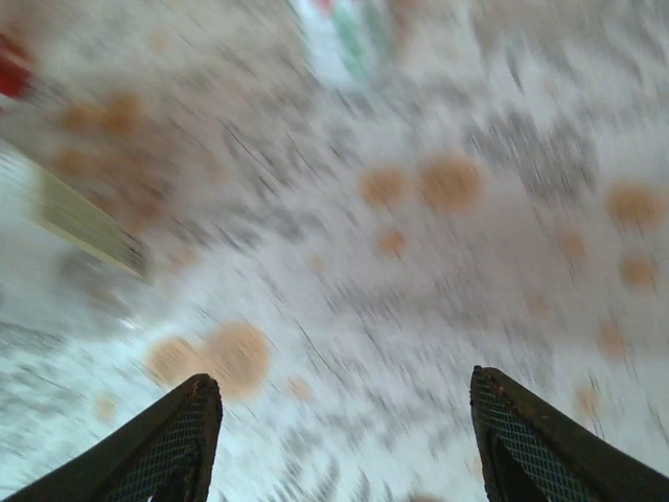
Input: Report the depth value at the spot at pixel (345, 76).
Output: 27.0 centimeters.
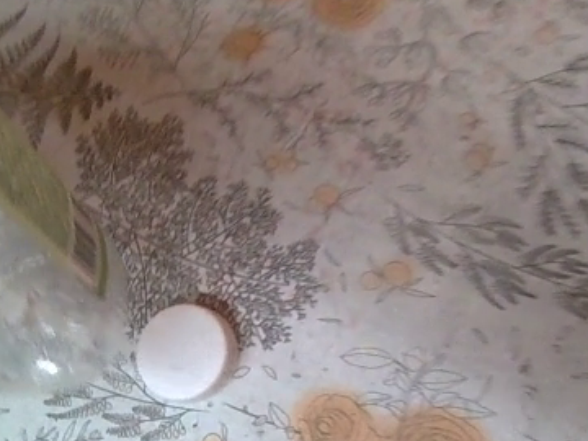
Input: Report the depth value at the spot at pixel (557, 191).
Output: 25.8 centimeters.
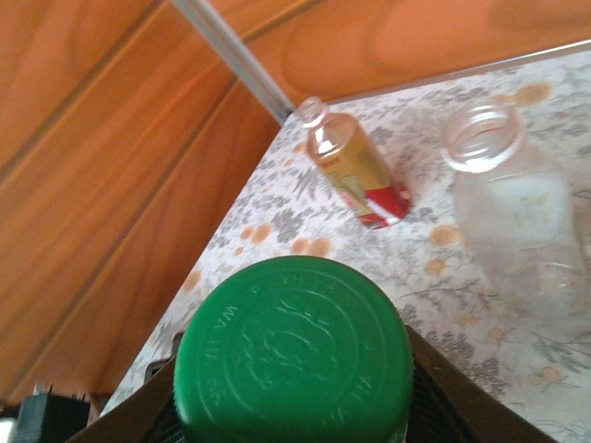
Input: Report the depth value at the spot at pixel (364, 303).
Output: 7.2 centimeters.
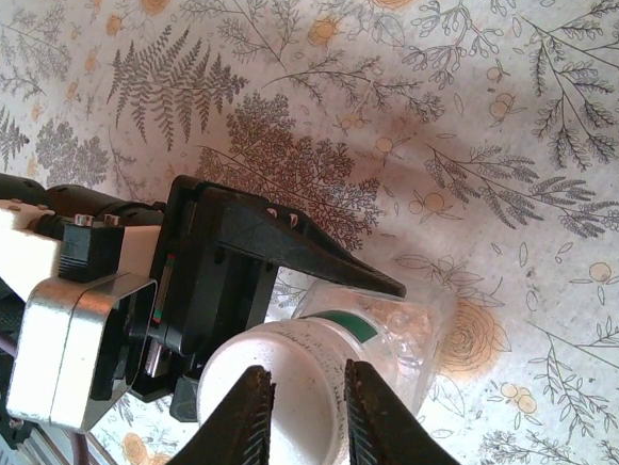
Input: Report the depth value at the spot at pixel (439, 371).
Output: 23.8 centimeters.
